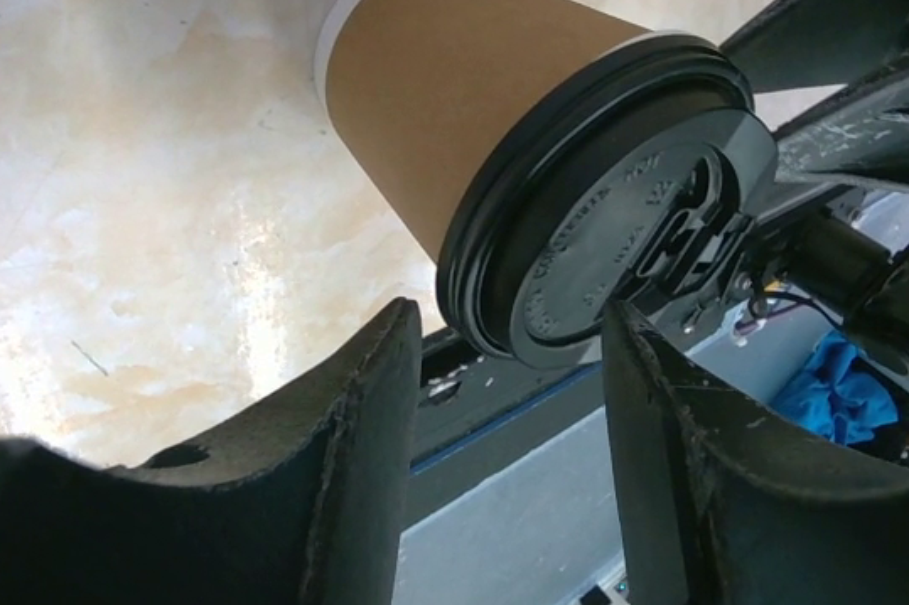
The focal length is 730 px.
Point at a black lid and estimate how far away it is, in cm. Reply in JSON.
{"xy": [614, 184], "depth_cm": 14.5}
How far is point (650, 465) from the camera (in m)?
0.092
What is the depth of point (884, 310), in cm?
50.0
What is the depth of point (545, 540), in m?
0.589
